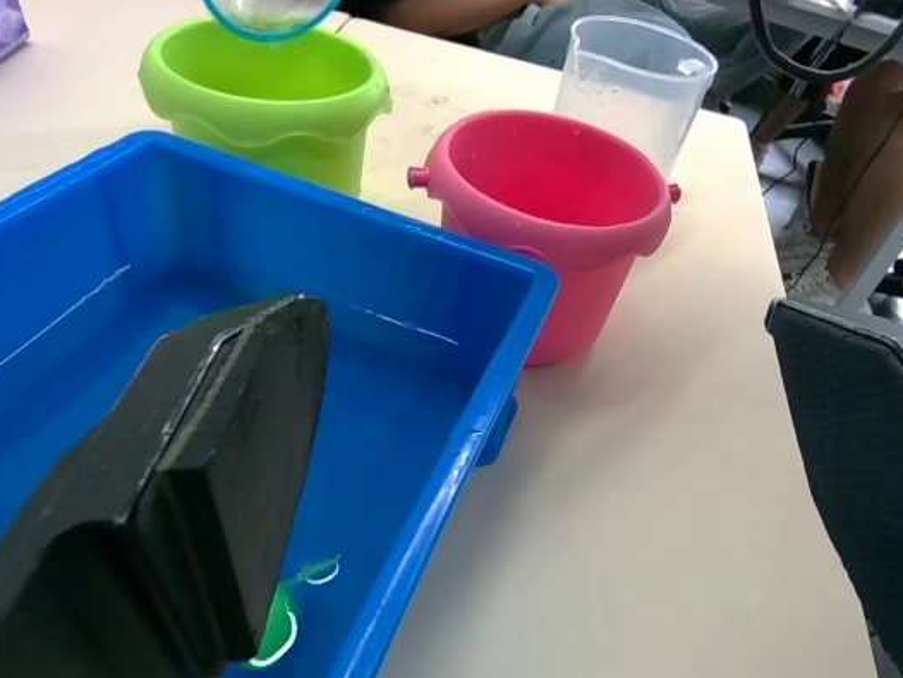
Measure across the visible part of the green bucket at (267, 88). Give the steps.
True span ≈ 10.8 cm
Edges: (148, 46), (368, 124)
Span in pixels = √((368 − 148)² + (124 − 46)²) = 233 px
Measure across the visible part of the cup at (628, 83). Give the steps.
True span ≈ 8.3 cm
Edges: (566, 55), (694, 114)
Span in pixels = √((694 − 566)² + (114 − 55)²) = 141 px
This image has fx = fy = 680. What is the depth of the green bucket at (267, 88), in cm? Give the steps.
Depth = focal length × true span / span in pixels = 680 × 10.8 / 233 = 31.5 cm
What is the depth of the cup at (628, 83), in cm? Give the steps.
Depth = focal length × true span / span in pixels = 680 × 8.3 / 141 = 40.0 cm
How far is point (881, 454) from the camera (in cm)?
7.2
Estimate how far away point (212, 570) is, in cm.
6.3
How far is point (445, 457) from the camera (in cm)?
19.8
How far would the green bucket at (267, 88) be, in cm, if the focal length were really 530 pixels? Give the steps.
Depth = focal length × true span / span in pixels = 530 × 10.8 / 233 = 24.6 cm
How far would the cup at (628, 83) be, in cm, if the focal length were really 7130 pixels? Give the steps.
Depth = focal length × true span / span in pixels = 7130 × 8.3 / 141 = 419.7 cm
